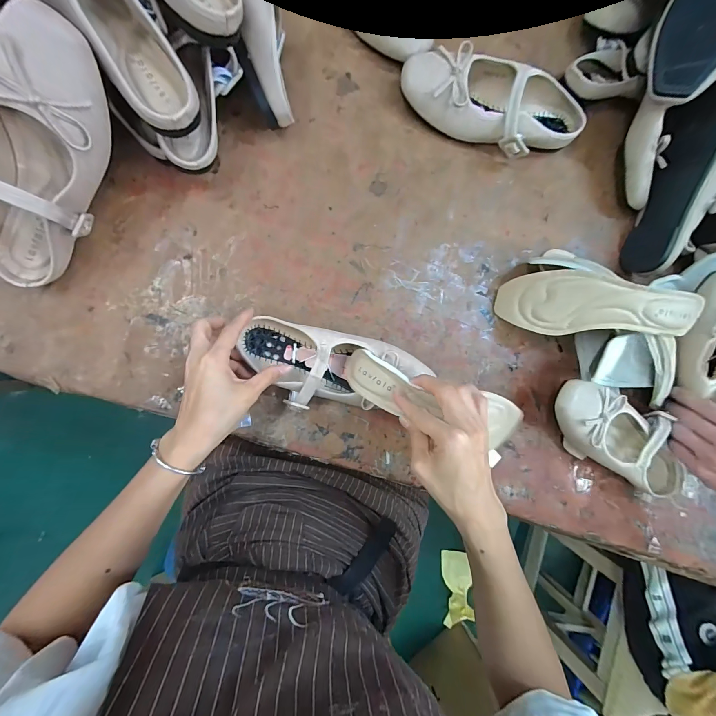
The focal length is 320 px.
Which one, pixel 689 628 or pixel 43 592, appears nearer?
pixel 43 592

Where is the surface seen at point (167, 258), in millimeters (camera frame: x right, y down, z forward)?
(-229, -119, 380)

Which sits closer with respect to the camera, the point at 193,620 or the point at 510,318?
the point at 193,620

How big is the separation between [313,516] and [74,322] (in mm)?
358

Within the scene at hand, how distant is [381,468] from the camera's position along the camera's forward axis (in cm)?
41.5

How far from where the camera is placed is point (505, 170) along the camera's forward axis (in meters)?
0.43

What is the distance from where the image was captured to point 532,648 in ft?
0.98

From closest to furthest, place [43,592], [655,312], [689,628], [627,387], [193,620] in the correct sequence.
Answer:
[193,620]
[43,592]
[655,312]
[627,387]
[689,628]

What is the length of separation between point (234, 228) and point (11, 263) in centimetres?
23.2

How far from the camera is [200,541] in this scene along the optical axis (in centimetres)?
37.1

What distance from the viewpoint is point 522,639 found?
29.7 centimetres

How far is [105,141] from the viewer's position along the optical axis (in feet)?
0.97

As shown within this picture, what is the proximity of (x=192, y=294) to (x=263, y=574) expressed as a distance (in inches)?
12.74

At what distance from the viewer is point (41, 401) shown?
1002mm

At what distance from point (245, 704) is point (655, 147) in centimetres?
66.7

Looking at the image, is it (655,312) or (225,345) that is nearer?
(225,345)

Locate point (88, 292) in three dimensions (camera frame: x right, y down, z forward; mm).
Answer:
(-311, -75, 366)

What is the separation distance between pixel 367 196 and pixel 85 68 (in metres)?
0.28

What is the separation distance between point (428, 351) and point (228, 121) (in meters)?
0.38

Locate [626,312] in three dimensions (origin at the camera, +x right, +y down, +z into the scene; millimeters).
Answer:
(309, -52, 364)

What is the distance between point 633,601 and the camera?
65.2 centimetres

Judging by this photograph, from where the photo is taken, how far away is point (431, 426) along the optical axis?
0.968ft

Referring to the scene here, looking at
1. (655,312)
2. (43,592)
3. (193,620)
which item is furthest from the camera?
(655,312)
